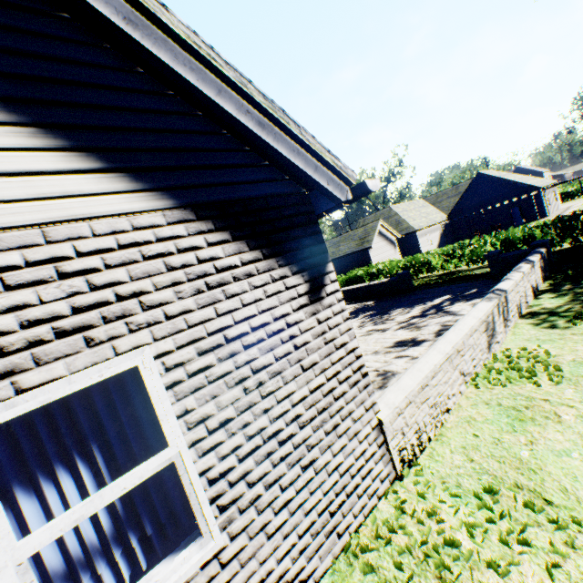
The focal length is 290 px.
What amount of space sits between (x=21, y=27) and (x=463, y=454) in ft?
18.3

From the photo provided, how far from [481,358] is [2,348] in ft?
20.7

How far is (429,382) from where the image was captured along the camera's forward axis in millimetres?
4129

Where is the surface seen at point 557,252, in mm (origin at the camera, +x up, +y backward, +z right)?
(2082, -15680, 14332)

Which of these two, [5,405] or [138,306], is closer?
[5,405]

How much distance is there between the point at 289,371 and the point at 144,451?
1.33 metres

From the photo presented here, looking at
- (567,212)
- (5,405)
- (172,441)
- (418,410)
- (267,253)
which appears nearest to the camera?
(5,405)

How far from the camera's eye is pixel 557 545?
2.36 m

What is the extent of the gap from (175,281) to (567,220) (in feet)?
69.8

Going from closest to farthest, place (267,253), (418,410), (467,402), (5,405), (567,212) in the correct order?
1. (5,405)
2. (267,253)
3. (418,410)
4. (467,402)
5. (567,212)

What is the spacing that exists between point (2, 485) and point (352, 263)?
30072 mm

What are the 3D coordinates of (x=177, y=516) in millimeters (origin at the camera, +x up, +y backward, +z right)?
(-1831, -2367, -928)

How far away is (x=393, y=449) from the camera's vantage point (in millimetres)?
3441

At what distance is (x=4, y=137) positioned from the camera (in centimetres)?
178

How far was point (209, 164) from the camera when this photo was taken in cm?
259

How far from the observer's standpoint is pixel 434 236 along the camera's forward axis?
123 feet

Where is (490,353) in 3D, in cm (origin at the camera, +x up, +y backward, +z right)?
(-119, -555, 379)

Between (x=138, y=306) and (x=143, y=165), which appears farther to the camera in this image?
(x=143, y=165)

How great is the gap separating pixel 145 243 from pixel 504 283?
7.67 meters

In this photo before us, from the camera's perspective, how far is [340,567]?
269 centimetres

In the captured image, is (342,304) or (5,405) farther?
(342,304)

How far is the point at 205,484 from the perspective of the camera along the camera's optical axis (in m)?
2.17

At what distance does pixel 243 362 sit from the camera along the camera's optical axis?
8.23ft
